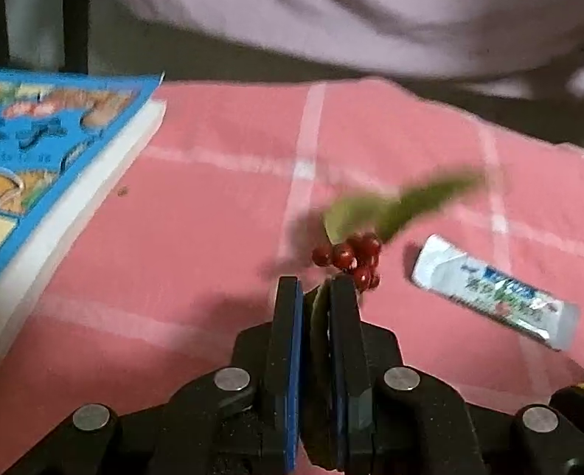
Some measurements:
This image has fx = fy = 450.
How far from the camera would you say point (181,37) is in cm? 95.2 centimetres
What's the range from the camera to point (124,269) in cm? 15.2 centimetres
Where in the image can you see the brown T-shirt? I don't see a brown T-shirt.
